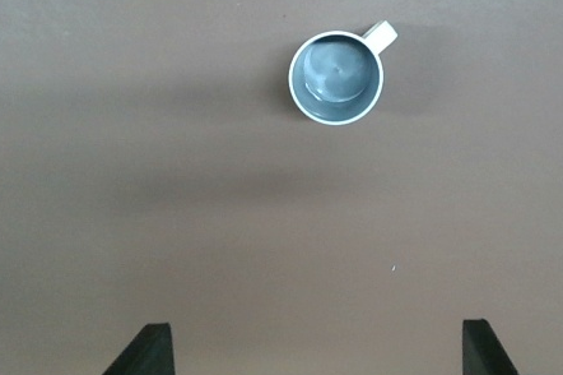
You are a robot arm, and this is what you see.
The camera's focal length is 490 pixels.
<question>How far into the scene is the cup, counting from the camera? Round it. Reply in plain English.</question>
<answer>Roughly 51 cm from the viewpoint.</answer>
<question>What three-part shift, in the hand's frame, reaches the handle? Round it. Reply in plain English.</question>
<answer>Estimate: 4 cm to the right, 13 cm up and 34 cm forward.</answer>
<question>In the wrist image, what vertical offset does the cup have from the end effector's pointing axis? Round it. Reply in plain English.</question>
<answer>10 cm up in the tool frame.</answer>
